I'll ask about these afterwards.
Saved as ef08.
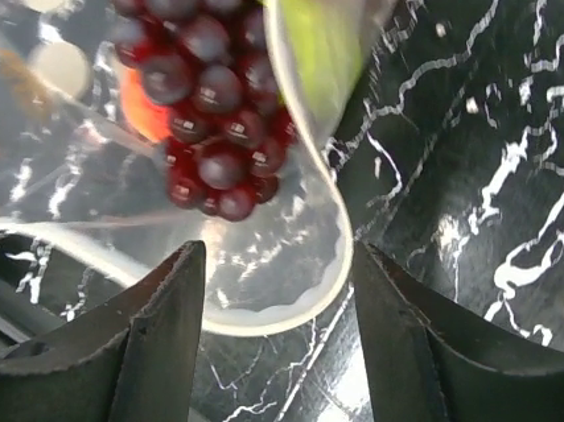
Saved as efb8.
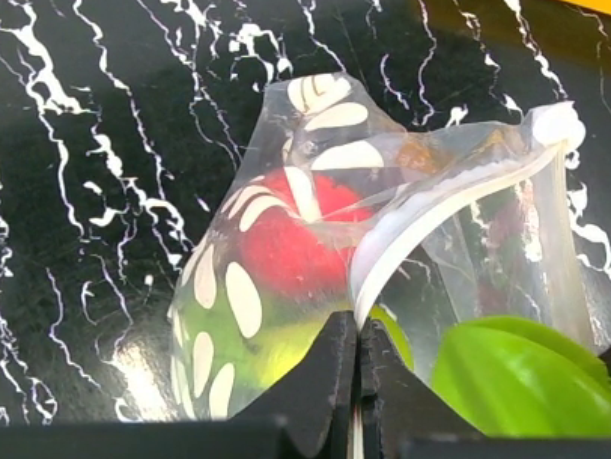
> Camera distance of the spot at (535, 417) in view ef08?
around 5.0 cm
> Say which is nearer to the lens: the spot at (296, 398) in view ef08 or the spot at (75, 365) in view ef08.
the spot at (75, 365) in view ef08
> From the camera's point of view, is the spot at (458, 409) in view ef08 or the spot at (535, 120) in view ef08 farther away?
the spot at (535, 120) in view ef08
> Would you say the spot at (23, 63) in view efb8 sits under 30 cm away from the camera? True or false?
false
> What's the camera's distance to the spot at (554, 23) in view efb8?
around 41.8 cm
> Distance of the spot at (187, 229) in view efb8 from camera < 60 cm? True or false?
true
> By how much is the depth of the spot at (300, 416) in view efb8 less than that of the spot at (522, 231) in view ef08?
21.2 cm
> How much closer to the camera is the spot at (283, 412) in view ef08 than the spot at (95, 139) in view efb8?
5.6 cm
